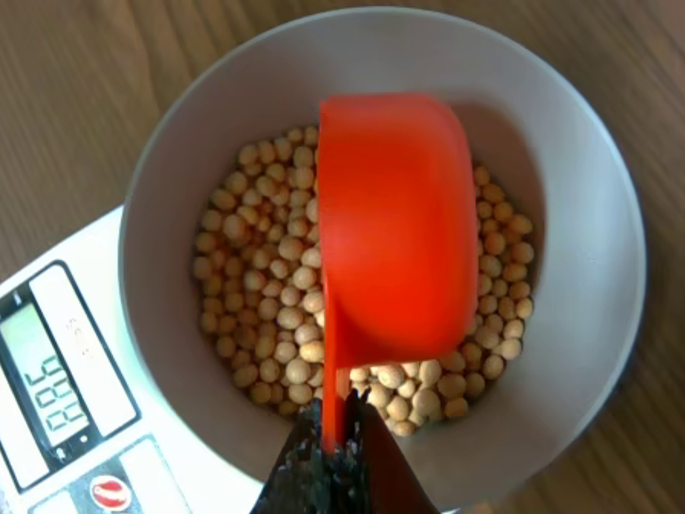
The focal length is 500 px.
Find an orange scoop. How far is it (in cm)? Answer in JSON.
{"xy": [398, 231], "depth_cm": 9.3}
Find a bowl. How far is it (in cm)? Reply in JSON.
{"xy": [364, 51], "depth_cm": 12.8}
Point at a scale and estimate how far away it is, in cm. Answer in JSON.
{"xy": [116, 484], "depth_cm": 17.1}
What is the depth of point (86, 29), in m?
0.227
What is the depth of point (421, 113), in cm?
10.3
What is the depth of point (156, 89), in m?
0.218
